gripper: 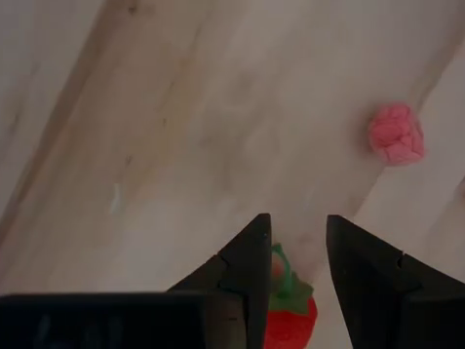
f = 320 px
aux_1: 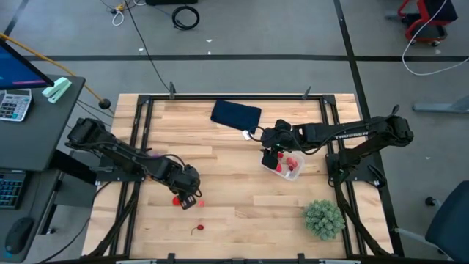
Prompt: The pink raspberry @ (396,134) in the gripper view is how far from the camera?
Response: The z-distance from the camera to the pink raspberry @ (396,134) in the gripper view is 0.144 metres.

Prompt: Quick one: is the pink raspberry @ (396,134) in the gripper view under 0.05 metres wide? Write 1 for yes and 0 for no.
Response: 1

